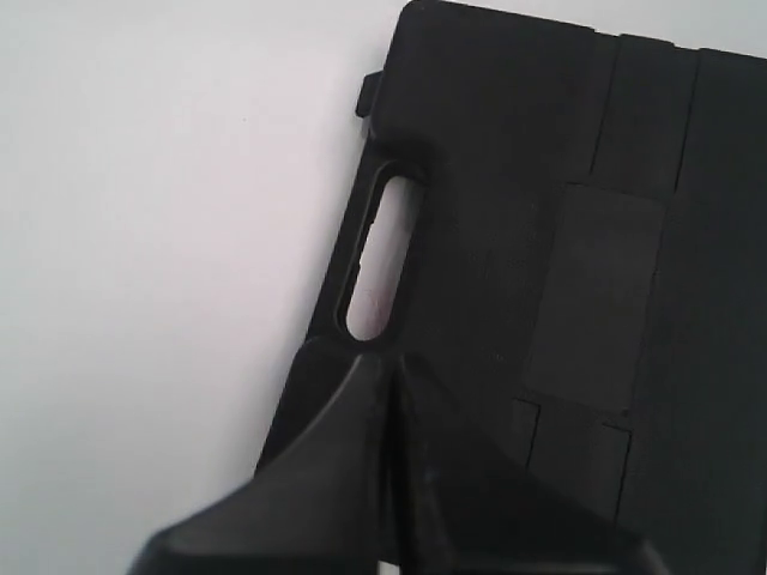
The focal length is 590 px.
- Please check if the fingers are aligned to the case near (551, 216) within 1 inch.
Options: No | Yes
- No
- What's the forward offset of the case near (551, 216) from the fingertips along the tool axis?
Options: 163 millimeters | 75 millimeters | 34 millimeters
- 163 millimeters
